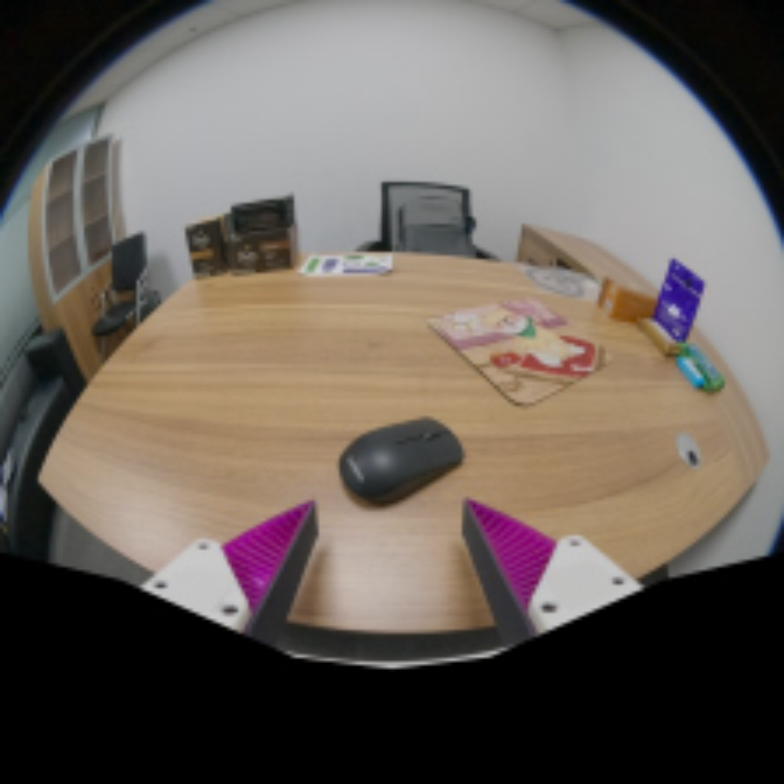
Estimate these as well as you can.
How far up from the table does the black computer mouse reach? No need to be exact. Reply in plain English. I'd say 4 centimeters.
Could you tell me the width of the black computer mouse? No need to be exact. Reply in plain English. Close to 5 centimeters.
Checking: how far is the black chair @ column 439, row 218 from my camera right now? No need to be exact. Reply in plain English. Estimated at 117 centimeters.
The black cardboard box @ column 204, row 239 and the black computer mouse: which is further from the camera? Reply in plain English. The black cardboard box is further away.
